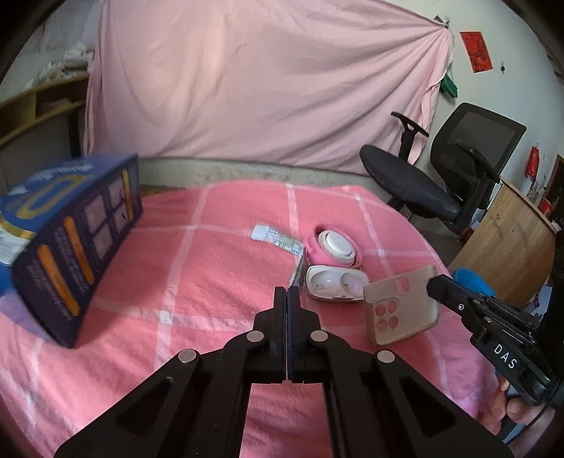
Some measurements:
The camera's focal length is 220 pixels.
Tell me if the point at (253, 236) is farther away than the point at (408, 127). Reply YES or NO.
NO
For my depth test, please say which of the point at (281, 309) and the point at (408, 267) is the farther object.
the point at (408, 267)
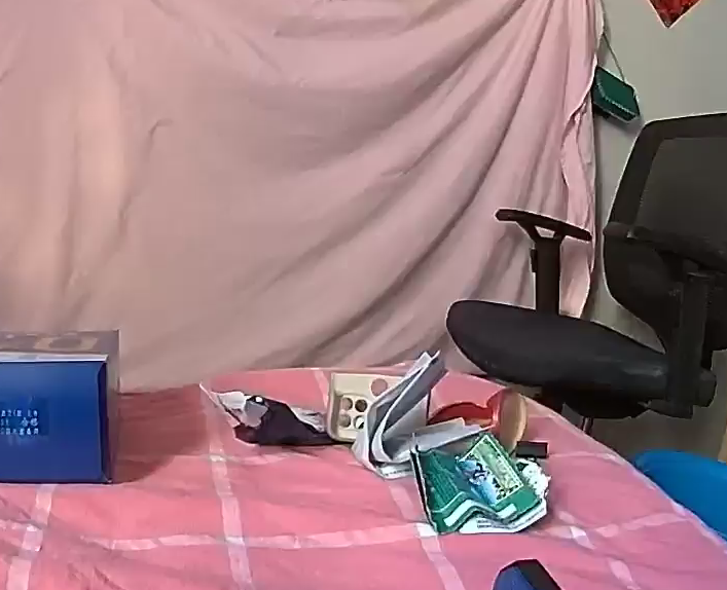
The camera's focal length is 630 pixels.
Tell me if the point at (339, 1) is farther away than the point at (93, 526). Reply YES or NO.
YES
For my depth test, please say which of the point at (125, 125) and the point at (135, 433) is the farther object.
the point at (125, 125)
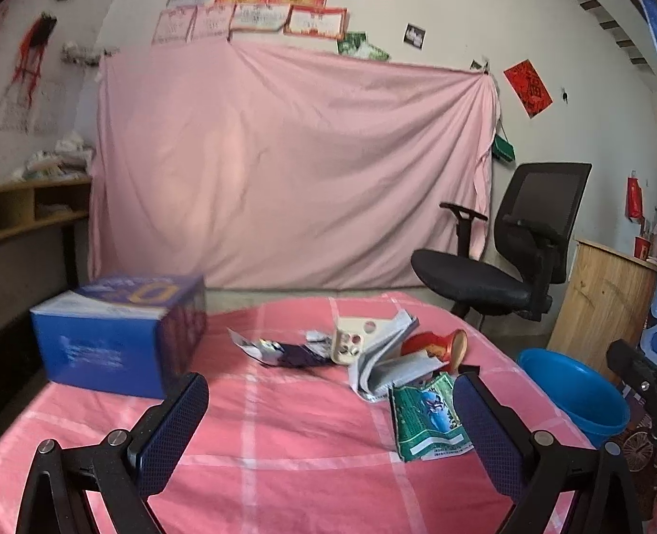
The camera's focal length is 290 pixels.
Tell me if the point at (462, 69) is farther away than the point at (310, 441). Reply YES or NO.
YES
For my depth test, please say which of the point at (373, 261) and the point at (99, 369) is the farther object.
the point at (373, 261)
